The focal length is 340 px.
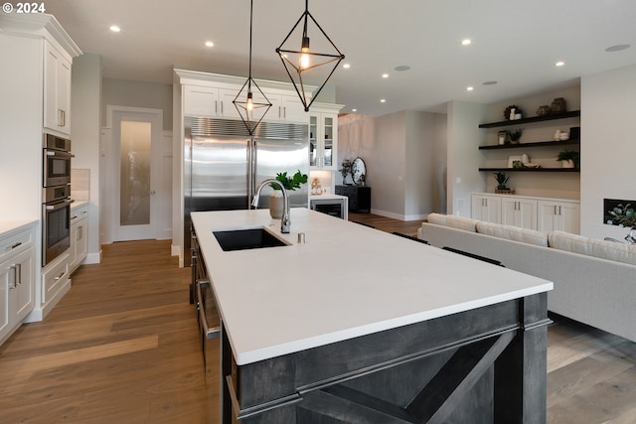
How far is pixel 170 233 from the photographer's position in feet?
20.9

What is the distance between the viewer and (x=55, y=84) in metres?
3.14

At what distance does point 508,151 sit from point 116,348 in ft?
26.3

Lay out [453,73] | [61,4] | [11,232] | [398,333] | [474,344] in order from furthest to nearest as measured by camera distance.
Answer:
[453,73] > [61,4] > [11,232] > [474,344] > [398,333]

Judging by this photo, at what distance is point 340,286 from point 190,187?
150 inches

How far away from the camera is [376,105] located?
8.07 metres

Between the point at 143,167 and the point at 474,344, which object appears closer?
the point at 474,344

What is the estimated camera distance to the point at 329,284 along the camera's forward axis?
1.22 meters

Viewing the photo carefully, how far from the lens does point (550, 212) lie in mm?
6227

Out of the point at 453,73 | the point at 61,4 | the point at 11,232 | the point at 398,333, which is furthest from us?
the point at 453,73

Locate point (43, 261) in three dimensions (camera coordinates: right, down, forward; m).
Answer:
(-2.39, 0.43, 2.97)

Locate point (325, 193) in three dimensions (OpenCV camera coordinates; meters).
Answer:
(0.14, -0.36, 6.53)

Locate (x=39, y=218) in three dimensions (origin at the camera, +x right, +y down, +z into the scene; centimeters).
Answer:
(-236, 6, 290)

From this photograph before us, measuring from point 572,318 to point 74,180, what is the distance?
572 cm

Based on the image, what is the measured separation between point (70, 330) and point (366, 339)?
2.86 m

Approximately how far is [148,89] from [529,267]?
20.2 feet

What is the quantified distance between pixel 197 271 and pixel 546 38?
4.72 metres

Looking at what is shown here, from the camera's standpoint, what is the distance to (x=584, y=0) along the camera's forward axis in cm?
325

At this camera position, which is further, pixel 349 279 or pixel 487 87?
pixel 487 87

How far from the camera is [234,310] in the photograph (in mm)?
978

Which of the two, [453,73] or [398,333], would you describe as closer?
[398,333]

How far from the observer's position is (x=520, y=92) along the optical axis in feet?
22.5

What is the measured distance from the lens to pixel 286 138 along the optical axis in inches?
199
